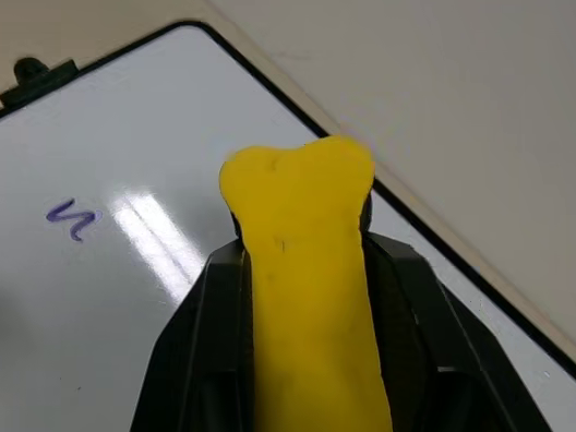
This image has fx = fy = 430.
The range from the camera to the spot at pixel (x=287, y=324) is 8.2 centimeters.
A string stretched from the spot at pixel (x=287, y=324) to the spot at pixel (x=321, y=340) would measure 0.7 centimeters.
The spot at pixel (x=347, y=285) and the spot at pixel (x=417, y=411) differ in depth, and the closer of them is the spot at pixel (x=417, y=411).
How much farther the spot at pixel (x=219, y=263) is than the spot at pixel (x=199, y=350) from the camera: 2.0 centimeters.
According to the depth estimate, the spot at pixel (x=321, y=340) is 8.2 centimeters from the camera.
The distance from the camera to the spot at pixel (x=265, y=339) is 8.0 centimeters.
